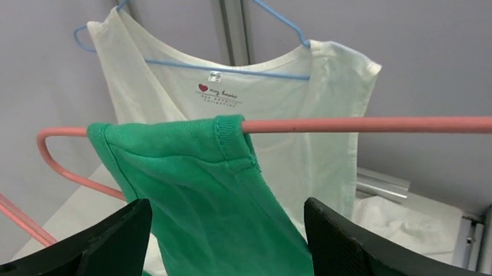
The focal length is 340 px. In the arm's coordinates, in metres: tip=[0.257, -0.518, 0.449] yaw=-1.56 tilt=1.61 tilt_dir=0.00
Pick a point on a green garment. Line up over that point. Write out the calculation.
Green garment: at (238, 259)
Where the gripper would land: (224, 206)
Gap right in the picture ≈ 0.002 m
Gap up in the picture ≈ -0.010 m
Picture right, in the arm's axes = (cos(yaw), sin(yaw)) = (cos(-1.56), sin(-1.56)) = (0.011, -1.000)
Picture up, in the arm's axes = (-sin(yaw), cos(yaw)) = (1.000, 0.011)
Move = gap right * picture right + gap up * picture up = 0.002 * (0.011, -1.000) + (-0.010) * (1.000, 0.011) = (-0.010, -0.002) m
New position = tip + move = (0.257, -0.518) + (-0.010, -0.002) = (0.247, -0.520) m
Distance to move = sqrt((-0.010)^2 + (-0.002)^2) = 0.010 m
Lined up to begin with (within 0.02 m)? 0.010 < 0.02, so yes
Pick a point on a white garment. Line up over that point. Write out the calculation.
White garment: at (302, 165)
Where the gripper would land: (224, 206)
Gap right in the picture ≈ 0.067 m
Gap up in the picture ≈ 0.210 m
Picture right, in the arm's axes = (cos(yaw), sin(yaw)) = (cos(-1.56), sin(-1.56)) = (0.011, -1.000)
Picture up, in the arm's axes = (-sin(yaw), cos(yaw)) = (1.000, 0.011)
Move = gap right * picture right + gap up * picture up = 0.067 * (0.011, -1.000) + 0.210 * (1.000, 0.011) = (0.211, -0.065) m
New position = tip + move = (0.257, -0.518) + (0.211, -0.065) = (0.468, -0.583) m
Distance to move = sqrt(0.211^2 + (-0.065)^2) = 0.221 m
Lined up to begin with (within 0.02 m)? 0.221 >= 0.02, so no
